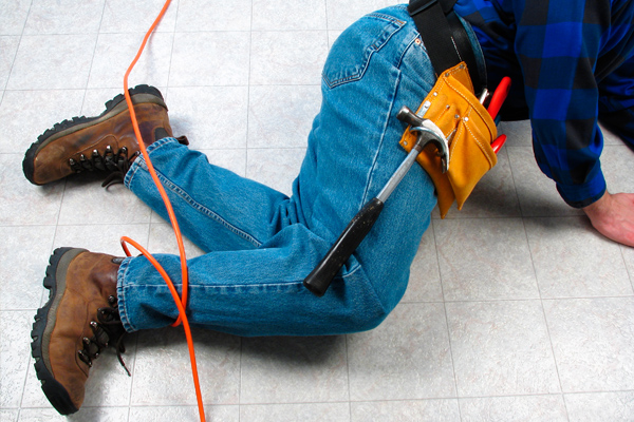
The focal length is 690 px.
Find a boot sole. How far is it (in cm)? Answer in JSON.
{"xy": [48, 326], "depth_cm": 119.9}
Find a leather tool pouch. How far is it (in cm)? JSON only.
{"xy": [459, 135], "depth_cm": 111.6}
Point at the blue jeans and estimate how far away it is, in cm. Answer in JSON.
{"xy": [308, 218], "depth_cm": 122.1}
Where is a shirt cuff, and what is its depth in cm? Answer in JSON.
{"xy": [583, 191], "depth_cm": 126.1}
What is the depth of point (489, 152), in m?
1.143
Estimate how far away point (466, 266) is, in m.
1.408
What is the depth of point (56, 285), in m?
1.236
